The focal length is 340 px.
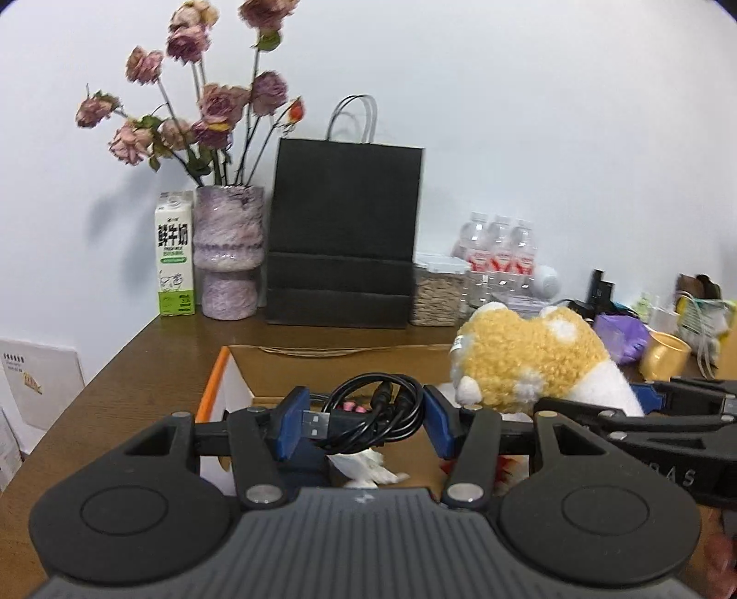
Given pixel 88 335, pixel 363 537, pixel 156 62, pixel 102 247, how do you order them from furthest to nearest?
pixel 88 335 > pixel 102 247 > pixel 156 62 > pixel 363 537

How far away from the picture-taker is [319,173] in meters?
0.550

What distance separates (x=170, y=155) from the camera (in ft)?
1.525

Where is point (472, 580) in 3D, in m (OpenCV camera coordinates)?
(0.015, 0.040, 0.037)

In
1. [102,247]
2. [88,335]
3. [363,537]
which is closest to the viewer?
[363,537]

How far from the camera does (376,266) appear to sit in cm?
60.2

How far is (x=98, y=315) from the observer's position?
2.167 feet

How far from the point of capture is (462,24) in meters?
0.560

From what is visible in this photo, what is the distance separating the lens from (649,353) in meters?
0.456

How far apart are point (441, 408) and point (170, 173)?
2.366 feet

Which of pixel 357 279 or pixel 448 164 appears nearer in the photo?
pixel 357 279

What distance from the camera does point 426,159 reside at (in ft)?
2.169

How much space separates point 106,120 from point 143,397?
0.650m

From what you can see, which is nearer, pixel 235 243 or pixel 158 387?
pixel 158 387

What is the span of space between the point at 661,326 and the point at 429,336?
655 mm

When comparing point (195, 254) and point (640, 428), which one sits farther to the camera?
point (195, 254)

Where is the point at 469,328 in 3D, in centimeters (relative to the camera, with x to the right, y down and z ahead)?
(5.4, 1.1, 17.7)

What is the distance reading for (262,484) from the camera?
0.202 feet

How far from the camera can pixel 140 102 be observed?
0.528 metres

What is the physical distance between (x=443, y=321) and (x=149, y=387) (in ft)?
1.717

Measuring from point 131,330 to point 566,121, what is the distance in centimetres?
118.0

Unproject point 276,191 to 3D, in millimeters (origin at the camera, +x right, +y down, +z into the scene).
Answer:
(-152, -196, 546)

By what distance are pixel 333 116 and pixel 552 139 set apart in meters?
0.521
